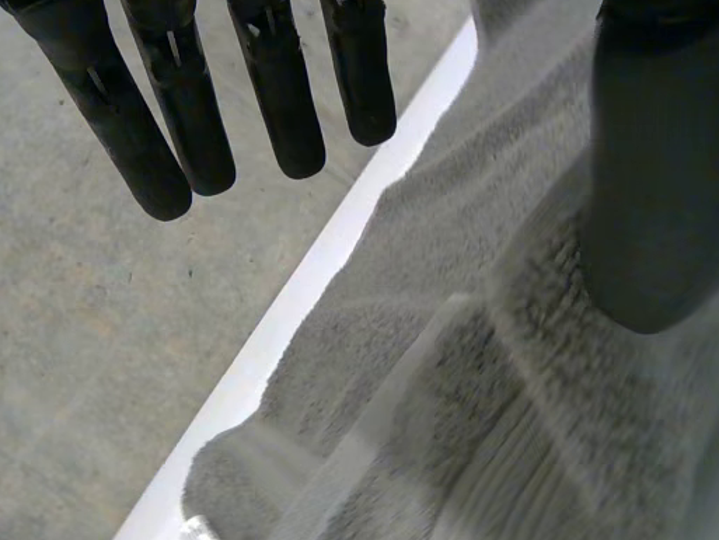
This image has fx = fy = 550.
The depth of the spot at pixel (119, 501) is 60.8 cm.
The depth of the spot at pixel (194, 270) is 63.4 cm.
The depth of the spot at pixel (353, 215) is 62.5 cm.
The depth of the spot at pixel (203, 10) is 63.1 cm.
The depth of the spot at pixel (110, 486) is 60.5 cm.
